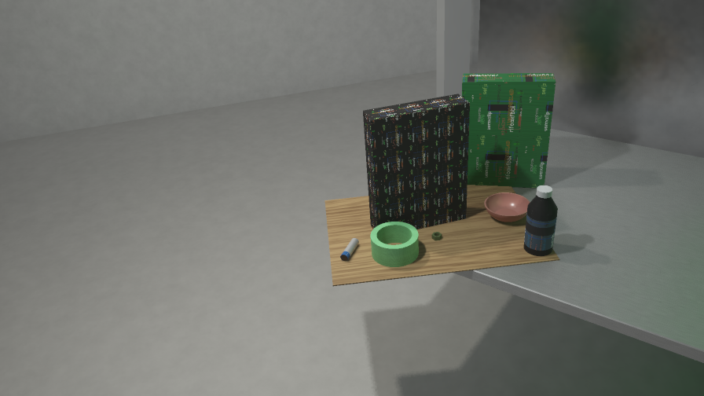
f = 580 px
Question: Which one is closer up, the battery seen at column 350, row 249 or pixel column 375, row 321?
Answer: The battery seen at column 350, row 249 is closer.

Question: Checking: how far is the bottle seen at column 540, row 223 from my camera right now? Use feet.
Answer: Estimated at 4ft.

Question: Could you estimate how far the bowl seen at column 507, row 207 is from the camera? Use feet.
Answer: The camera is 5ft from the bowl seen at column 507, row 207.

Question: What depth would a depth sensor at the camera report for pixel column 481, row 64? Use feet.
Answer: Somewhere near 6ft.

Question: How far is pixel column 436, row 189 from me, looking through this camera? Use feet.
Answer: 4ft or so.

Question: Let me know the depth of pixel column 690, row 293. Use feet.
Answer: 4ft, roughly.

Question: For this image, determine the depth of pixel column 556, row 135. Use feet.
Answer: 6ft.

